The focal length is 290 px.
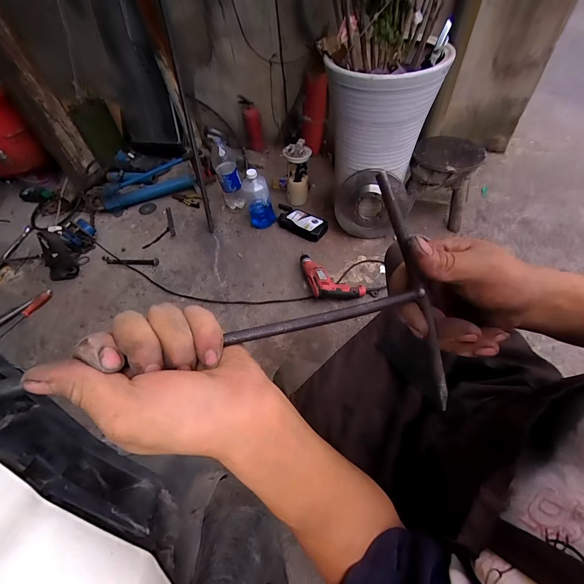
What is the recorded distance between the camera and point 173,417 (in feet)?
0.48

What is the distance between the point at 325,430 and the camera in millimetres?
512

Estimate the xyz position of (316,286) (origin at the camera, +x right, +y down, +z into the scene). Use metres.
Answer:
(0.087, -0.021, 1.053)

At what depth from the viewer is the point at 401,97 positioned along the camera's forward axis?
0.86m

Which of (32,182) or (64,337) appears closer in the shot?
(64,337)

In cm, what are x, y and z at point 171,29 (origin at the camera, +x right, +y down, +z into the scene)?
(-54.0, -117.6, 131.3)

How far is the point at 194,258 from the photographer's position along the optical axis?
1290 mm

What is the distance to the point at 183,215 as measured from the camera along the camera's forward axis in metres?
1.44

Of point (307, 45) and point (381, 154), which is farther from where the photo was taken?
point (307, 45)

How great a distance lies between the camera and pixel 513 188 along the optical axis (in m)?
1.34

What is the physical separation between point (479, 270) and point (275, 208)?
4.616ft

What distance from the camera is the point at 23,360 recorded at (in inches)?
40.43

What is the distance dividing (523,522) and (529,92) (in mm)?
1843

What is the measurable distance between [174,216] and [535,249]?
155.0 centimetres

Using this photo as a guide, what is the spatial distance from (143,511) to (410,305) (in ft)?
0.78

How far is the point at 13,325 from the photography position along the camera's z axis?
1.13m

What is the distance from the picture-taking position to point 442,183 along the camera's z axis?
1.11 meters

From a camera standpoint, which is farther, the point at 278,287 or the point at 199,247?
the point at 199,247

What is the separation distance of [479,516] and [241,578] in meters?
0.27

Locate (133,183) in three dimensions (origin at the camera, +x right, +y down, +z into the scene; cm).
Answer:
(-87.7, -59.7, 161.7)

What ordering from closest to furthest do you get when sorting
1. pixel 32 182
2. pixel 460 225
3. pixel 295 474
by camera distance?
pixel 295 474 < pixel 460 225 < pixel 32 182

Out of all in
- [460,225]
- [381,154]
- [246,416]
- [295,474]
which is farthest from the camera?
[460,225]

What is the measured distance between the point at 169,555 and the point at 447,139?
4.635 ft
